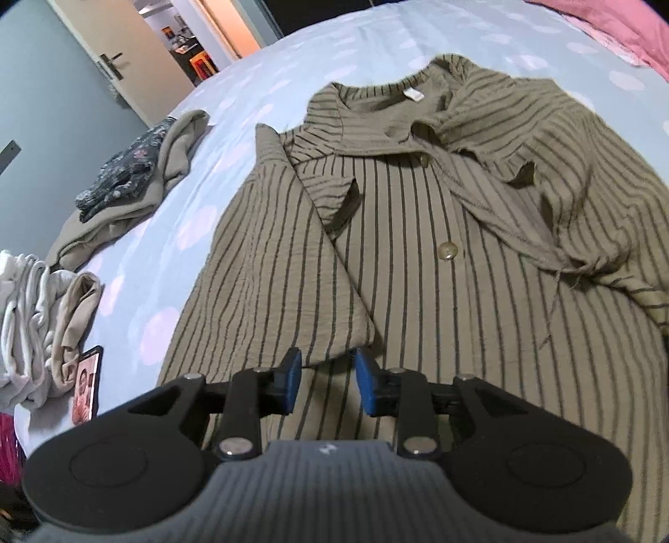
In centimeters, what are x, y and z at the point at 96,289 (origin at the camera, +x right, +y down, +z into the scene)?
(-36.7, 1.1, 39.1)

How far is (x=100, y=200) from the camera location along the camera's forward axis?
460 mm

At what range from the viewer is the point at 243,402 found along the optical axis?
0.075m

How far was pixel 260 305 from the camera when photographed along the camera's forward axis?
0.729 ft

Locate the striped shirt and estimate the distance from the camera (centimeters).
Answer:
[418,251], 21.8 centimeters

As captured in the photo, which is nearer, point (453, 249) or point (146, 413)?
point (146, 413)

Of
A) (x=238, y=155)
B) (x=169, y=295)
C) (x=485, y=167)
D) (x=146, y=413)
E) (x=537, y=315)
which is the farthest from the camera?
(x=238, y=155)

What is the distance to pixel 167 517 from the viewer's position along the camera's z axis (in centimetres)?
3.4

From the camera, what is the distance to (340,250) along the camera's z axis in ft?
0.801

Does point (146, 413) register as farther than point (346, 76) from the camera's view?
No

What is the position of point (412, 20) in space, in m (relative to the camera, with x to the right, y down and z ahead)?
(0.211, -0.671, 0.566)

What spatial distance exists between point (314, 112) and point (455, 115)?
0.652 feet

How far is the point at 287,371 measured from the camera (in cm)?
10.5

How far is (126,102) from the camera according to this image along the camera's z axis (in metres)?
1.513

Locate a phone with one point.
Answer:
(87, 382)

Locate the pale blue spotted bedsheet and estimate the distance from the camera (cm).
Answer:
(259,79), 71.8 cm

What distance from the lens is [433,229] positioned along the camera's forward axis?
0.728ft

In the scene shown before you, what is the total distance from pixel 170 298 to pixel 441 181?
11.68 inches

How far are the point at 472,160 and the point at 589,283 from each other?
0.143m

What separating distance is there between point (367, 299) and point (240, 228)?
15.3 centimetres
